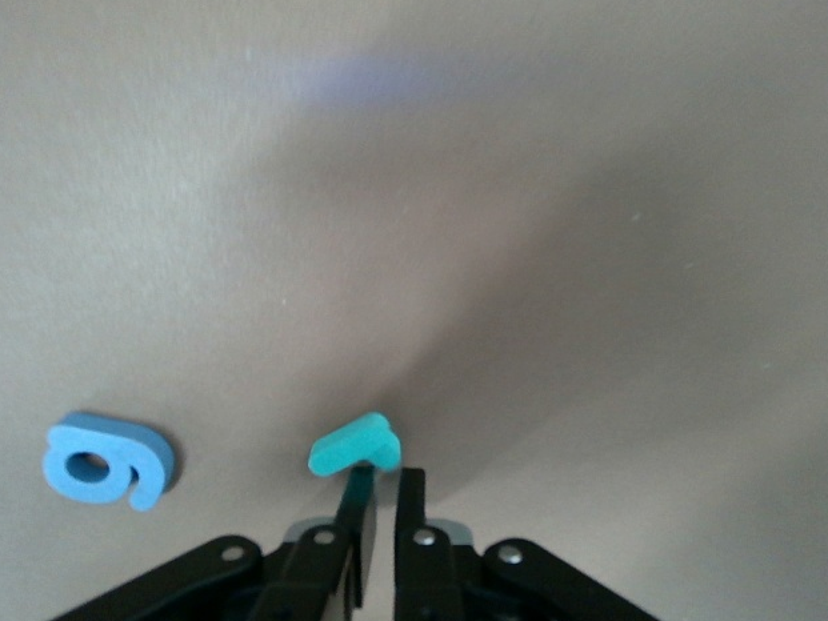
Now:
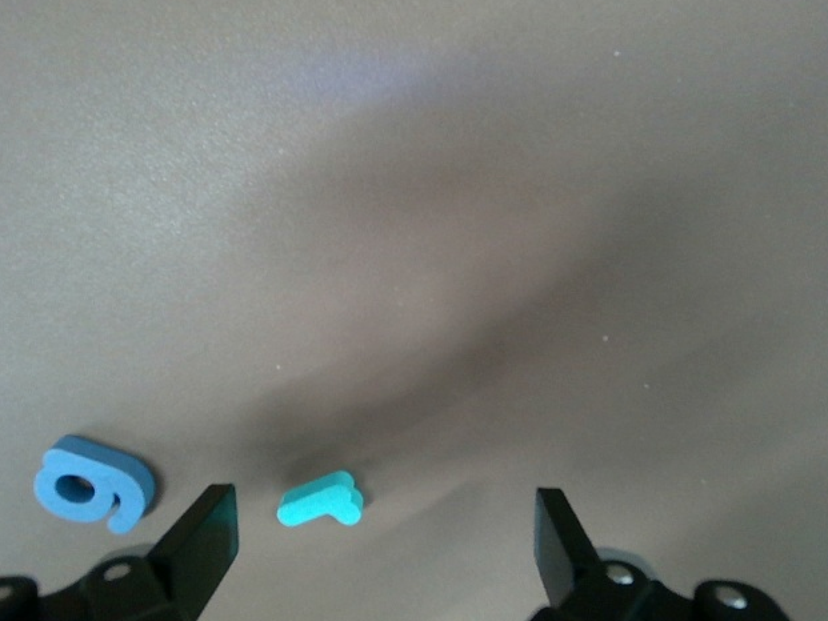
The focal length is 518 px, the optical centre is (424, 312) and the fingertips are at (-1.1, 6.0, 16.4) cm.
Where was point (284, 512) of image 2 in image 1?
[316, 461]
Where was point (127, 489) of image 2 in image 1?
[144, 460]
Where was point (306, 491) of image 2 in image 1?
[338, 436]
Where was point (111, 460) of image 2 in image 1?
[122, 431]
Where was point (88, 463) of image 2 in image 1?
[97, 436]
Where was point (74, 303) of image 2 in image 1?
[64, 283]
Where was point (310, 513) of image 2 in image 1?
[344, 460]
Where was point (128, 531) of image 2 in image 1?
[152, 506]
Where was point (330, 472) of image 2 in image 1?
[360, 415]
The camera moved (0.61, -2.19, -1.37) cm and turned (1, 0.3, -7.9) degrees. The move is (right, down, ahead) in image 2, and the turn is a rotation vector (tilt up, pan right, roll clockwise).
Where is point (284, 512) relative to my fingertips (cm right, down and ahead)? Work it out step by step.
In image 1: (316, 461)
Lens distortion: small
Without the rotation = (316, 461) rotated by (-1, -0.3, 7.9) degrees = (292, 454)
Parallax in y = 454 - 512 = -58 px
Pixels from centre = 454 - 312 = 142 px
Depth = (focal length * move down - pixels from centre * move ahead) / parallax = (518 * (-2.19) - 142 * (-1.37)) / (-58) = (-1134.42 - (-194.54)) / (-58) = -939.88 / (-58) = 16.2 cm
Right of the camera = (x - centre x) * depth / focal length = (284 - 424) * 16.2 / 518 = -4.4 cm
Down from the camera = (y - centre y) * depth / focal length = (512 - 312) * 16.2 / 518 = 6.3 cm
Offset = (right, down, depth) - fingertips = (-4.4, 6.3, 16.2) - (-1.1, 6.0, 16.4) = (-3.3, 0.3, -0.2) cm
Between the fingers? maybe
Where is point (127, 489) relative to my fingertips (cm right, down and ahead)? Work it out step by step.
In image 1: (144, 460)
Lens distortion: small
Without the rotation = (144, 460) rotated by (-1, -0.3, 7.9) degrees = (121, 430)
Parallax in y = 430 - 489 = -59 px
Pixels from centre = 430 - 312 = 118 px
Depth = (focal length * move down - pixels from centre * move ahead) / parallax = (518 * (-2.19) - 118 * (-1.37)) / (-59) = (-1134.42 - (-161.66)) / (-59) = -972.76 / (-59) = 16.5 cm
Right of the camera = (x - centre x) * depth / focal length = (127 - 424) * 16.5 / 518 = -9.5 cm
Down from the camera = (y - centre y) * depth / focal length = (489 - 312) * 16.5 / 518 = 5.6 cm
Offset = (right, down, depth) - fingertips = (-9.5, 5.6, 16.5) - (-1.1, 6.0, 16.4) = (-8.4, -0.4, 0.1) cm
Between the fingers? no
